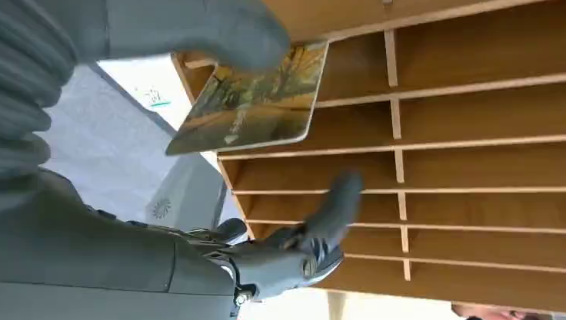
- Find the distance between the spot at pixel 545,304 and the camera. (in millimetres)
- Around 182 millimeters.
- Could you check which is nearer to the camera, the spot at pixel 467,207 or the picture card?
- The picture card.
